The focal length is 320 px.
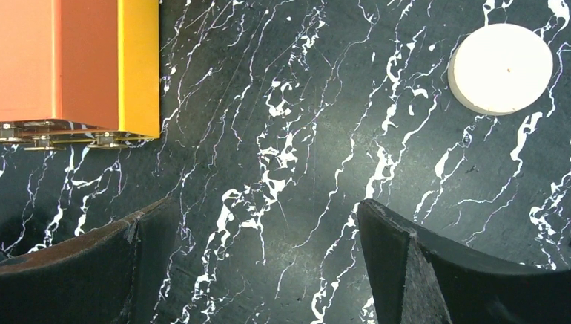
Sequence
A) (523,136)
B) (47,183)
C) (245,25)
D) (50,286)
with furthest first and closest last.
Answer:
(47,183)
(245,25)
(523,136)
(50,286)

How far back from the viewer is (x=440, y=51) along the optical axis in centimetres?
33.3

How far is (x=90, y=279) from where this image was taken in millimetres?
81

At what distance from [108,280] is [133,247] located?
0.052ft

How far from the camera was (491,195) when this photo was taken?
321 millimetres

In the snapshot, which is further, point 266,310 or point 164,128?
point 164,128

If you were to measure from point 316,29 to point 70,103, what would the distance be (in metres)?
0.248

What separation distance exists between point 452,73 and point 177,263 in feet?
1.184

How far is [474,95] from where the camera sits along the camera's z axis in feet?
1.030

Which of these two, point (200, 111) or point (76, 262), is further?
point (200, 111)

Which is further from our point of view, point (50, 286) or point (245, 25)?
point (245, 25)

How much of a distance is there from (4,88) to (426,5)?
0.387 meters

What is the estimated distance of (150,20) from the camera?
1.180 feet

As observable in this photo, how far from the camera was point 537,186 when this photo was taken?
0.314 meters

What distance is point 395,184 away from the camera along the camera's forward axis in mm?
335

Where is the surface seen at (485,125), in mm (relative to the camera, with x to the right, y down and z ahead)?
(201, -37, 324)

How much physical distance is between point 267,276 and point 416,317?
285 mm

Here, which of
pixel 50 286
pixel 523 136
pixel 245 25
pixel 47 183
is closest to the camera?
pixel 50 286

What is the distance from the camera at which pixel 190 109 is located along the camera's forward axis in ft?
1.225

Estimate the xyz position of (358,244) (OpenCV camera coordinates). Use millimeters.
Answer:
(77, 87, 339)

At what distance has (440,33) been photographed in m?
0.333

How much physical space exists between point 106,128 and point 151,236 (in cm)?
20.9

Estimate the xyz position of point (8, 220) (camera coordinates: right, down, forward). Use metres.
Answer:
(-0.359, 0.075, 0.408)
